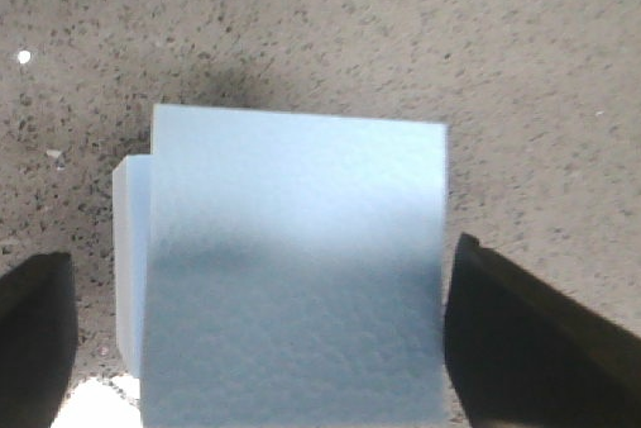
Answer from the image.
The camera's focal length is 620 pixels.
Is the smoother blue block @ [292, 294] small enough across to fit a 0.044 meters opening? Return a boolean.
false
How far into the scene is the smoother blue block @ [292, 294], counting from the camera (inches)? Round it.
Estimated at 5 inches.
